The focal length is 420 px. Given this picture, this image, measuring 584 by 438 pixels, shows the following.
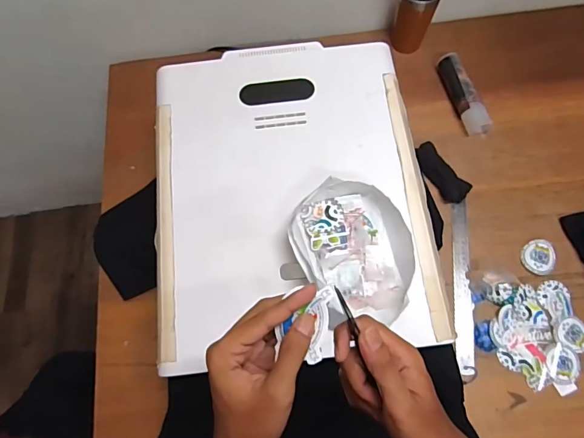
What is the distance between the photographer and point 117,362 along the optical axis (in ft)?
2.341

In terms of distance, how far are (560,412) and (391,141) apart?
515 mm

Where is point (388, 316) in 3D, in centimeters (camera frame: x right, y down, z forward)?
(12.6, 12.8, 55.0)

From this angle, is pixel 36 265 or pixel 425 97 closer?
pixel 425 97

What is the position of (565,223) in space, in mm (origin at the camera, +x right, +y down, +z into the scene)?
(501, 8, 770)

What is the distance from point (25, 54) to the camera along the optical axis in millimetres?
1589

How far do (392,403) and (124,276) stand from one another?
591 millimetres

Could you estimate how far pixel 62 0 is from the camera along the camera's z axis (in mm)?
1561

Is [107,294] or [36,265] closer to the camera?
[107,294]

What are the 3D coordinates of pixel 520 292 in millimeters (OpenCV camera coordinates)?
(393, 126, 722)

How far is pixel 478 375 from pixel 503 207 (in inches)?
12.39

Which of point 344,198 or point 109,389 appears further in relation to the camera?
point 109,389

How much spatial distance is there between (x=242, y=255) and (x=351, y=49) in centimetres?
39.2

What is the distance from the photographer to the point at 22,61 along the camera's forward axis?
158.8 centimetres

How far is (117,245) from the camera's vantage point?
2.593 ft

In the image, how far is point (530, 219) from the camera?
2.593 feet

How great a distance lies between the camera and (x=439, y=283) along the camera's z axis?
1.931 feet

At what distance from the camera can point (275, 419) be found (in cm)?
31.3

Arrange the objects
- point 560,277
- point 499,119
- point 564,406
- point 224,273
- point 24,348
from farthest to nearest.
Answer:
point 24,348 → point 499,119 → point 560,277 → point 564,406 → point 224,273

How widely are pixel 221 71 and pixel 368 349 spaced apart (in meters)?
0.550

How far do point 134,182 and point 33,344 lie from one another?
1.093 m

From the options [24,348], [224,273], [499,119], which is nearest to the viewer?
[224,273]

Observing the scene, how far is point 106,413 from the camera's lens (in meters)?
0.687
